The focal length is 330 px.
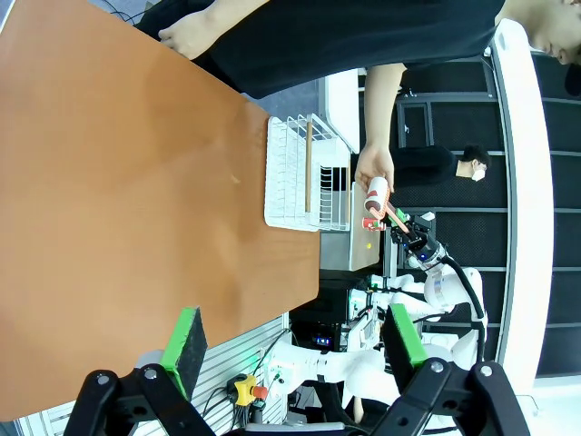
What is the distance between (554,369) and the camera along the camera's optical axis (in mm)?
2899

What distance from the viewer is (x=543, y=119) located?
9.696 ft

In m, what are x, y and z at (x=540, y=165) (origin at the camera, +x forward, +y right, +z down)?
(3.008, 2.913, -0.664)

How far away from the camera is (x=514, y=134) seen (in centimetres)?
314.3

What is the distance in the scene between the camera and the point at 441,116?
3788 mm

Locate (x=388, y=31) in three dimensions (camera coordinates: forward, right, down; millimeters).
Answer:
(562, 196, -383)

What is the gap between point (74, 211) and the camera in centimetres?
36.6

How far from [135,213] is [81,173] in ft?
0.382

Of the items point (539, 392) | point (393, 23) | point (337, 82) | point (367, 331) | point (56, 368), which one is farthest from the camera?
point (539, 392)

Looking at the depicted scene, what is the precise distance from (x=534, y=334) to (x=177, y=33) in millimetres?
4353

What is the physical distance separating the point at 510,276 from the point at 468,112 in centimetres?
211.4

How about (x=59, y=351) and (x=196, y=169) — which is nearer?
(x=59, y=351)

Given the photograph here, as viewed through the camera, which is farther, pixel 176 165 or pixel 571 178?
pixel 571 178

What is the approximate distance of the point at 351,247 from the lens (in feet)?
7.281

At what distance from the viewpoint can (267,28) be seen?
59.2 cm

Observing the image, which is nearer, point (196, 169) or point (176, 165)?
point (176, 165)

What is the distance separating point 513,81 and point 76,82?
14.282ft

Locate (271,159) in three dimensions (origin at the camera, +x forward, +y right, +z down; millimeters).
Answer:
(886, -50, -173)

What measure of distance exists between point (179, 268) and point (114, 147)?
9.70 inches

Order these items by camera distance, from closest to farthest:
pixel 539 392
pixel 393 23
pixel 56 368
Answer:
pixel 56 368 → pixel 393 23 → pixel 539 392

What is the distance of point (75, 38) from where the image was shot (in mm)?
325

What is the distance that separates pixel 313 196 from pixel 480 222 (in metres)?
3.253

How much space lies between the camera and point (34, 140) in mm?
298
